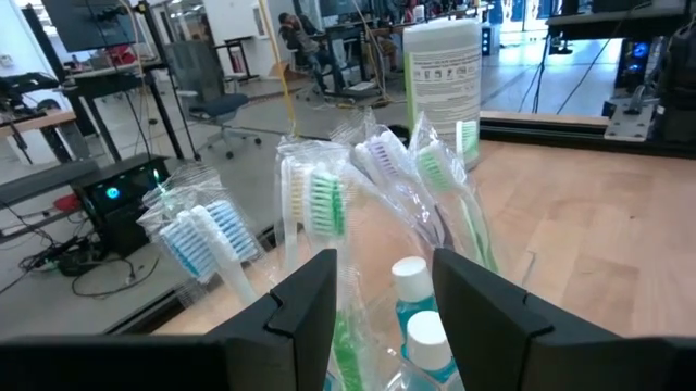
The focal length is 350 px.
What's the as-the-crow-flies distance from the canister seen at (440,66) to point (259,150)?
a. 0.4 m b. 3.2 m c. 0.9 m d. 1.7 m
b
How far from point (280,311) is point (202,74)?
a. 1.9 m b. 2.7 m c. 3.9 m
c
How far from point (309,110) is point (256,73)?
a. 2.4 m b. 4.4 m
a
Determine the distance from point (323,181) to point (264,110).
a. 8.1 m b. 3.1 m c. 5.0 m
c
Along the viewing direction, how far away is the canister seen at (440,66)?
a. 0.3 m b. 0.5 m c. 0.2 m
b
